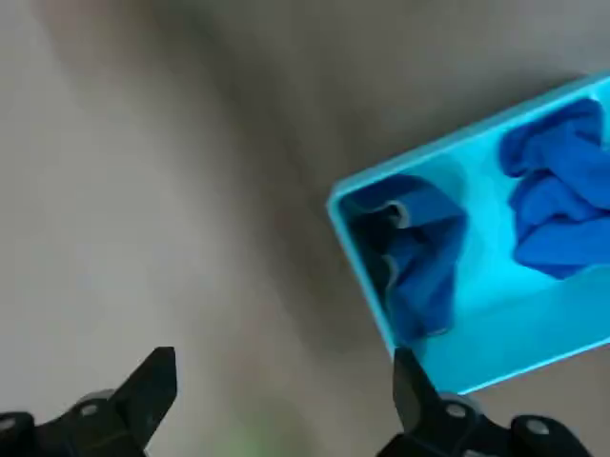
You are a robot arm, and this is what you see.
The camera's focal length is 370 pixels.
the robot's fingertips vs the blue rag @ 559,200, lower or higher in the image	lower
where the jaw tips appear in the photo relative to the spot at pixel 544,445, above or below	above
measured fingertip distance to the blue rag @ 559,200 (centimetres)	35.7
